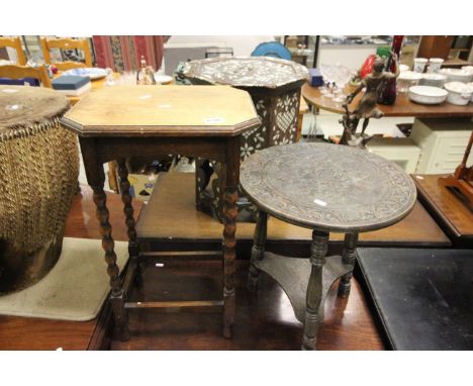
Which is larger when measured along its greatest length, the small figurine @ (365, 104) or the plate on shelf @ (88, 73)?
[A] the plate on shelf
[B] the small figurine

B

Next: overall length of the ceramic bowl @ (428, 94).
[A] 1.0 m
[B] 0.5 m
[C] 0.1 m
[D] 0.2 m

D

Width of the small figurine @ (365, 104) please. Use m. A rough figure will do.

0.2 m

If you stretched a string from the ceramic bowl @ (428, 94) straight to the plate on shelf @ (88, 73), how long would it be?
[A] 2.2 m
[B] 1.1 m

A

